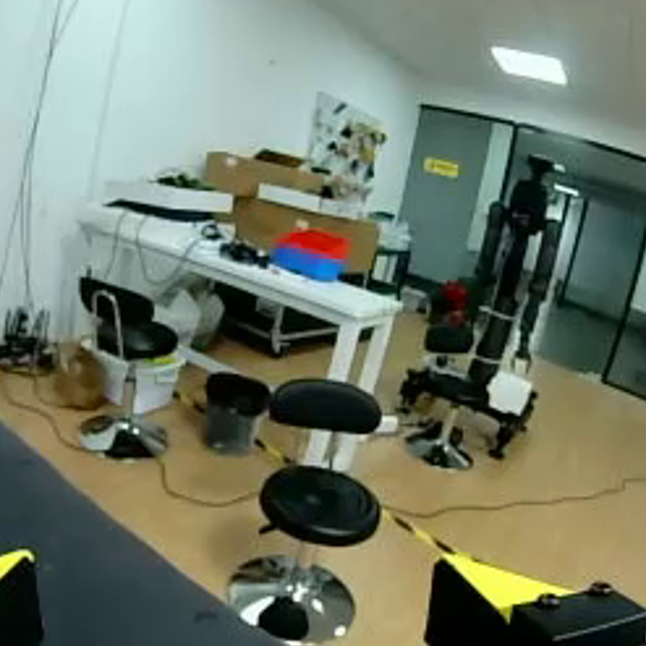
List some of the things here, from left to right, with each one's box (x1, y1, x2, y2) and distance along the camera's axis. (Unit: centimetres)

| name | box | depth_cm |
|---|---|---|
| black office chair | [78, 277, 178, 460] | 178.2 |
| white desk | [78, 207, 400, 471] | 210.9 |
| white storage bin | [84, 340, 180, 416] | 227.9 |
| black trash can | [204, 371, 269, 455] | 213.8 |
| cardboard box | [204, 152, 324, 199] | 291.0 |
| black office chair | [228, 379, 382, 643] | 145.2 |

